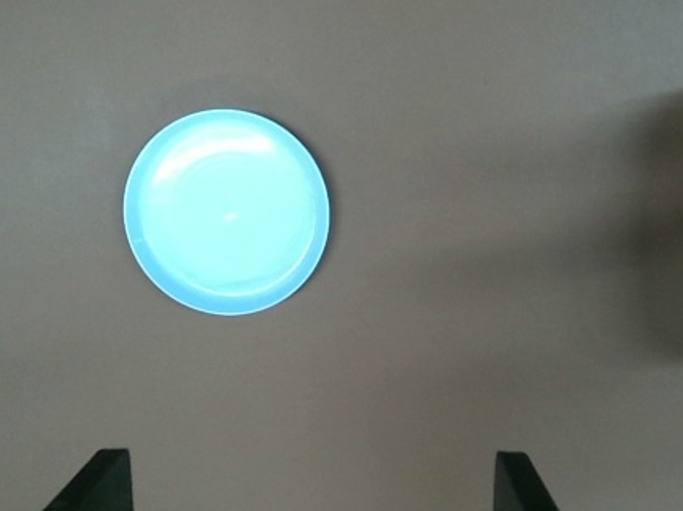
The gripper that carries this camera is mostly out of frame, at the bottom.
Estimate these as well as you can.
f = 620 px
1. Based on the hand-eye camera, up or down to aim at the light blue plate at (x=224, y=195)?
up
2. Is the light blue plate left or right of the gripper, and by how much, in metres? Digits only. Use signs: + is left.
+0.106
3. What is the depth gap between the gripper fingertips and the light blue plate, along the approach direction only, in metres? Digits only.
0.406
